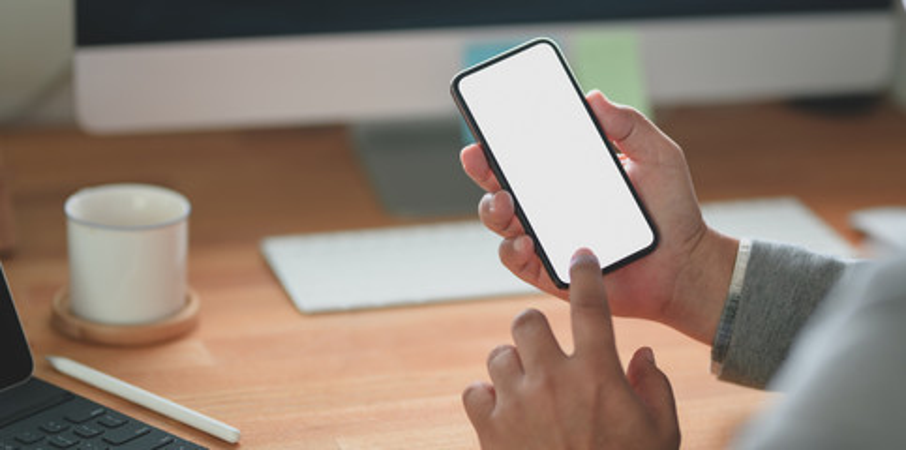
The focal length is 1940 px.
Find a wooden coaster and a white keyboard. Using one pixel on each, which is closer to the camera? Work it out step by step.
Wooden coaster: pixel (124, 330), depth ≈ 127.6 cm
White keyboard: pixel (391, 267), depth ≈ 142.2 cm
Compare the depths: 127.6 < 142.2
Closer: wooden coaster
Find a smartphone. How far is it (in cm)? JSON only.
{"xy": [554, 158], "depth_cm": 124.7}
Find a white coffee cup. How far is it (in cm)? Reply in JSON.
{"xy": [128, 254], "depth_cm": 126.2}
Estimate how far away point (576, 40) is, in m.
1.54
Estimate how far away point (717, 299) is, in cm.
125.6
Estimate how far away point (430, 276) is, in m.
1.41
